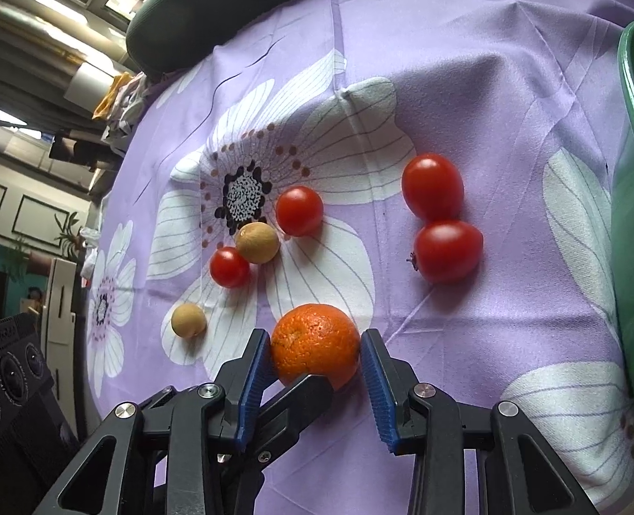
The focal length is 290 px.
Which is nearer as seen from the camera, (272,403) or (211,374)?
(272,403)

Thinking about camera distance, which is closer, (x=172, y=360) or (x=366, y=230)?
(x=366, y=230)

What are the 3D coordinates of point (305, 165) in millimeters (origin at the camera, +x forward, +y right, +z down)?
(175, -7, -58)

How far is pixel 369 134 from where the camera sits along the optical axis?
0.493ft

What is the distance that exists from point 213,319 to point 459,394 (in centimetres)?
16.7

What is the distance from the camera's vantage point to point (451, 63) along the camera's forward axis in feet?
0.38

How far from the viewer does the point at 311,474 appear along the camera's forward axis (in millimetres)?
118

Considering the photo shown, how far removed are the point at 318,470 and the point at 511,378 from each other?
0.10 m

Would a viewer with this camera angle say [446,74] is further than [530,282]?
Yes

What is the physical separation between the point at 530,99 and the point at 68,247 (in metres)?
2.48

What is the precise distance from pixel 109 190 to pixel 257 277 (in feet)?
7.45

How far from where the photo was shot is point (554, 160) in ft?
0.26

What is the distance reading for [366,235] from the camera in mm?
152

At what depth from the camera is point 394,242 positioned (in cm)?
14.2

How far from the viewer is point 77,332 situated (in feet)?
4.72

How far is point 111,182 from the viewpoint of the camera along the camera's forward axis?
1.69 m

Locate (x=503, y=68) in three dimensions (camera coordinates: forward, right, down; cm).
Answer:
(10.1, 9.5, -9.7)

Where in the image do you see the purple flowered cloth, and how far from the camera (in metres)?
(480, 82), 0.111 metres
